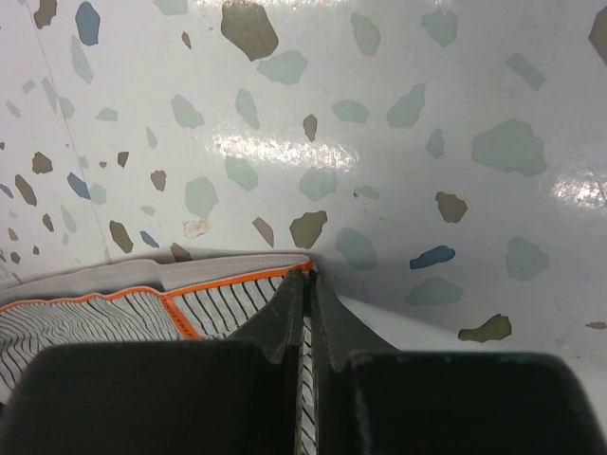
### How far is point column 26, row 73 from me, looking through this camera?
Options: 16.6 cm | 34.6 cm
16.6 cm

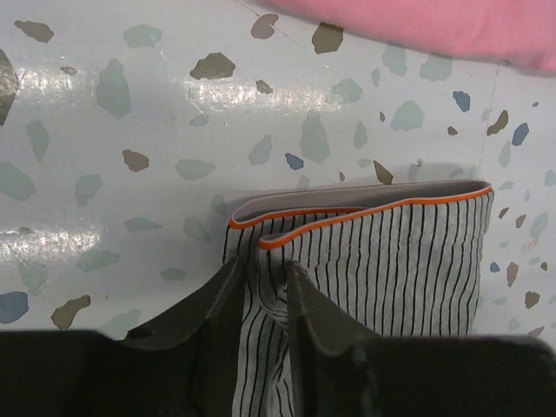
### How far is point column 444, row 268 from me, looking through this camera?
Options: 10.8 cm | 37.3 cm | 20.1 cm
20.1 cm

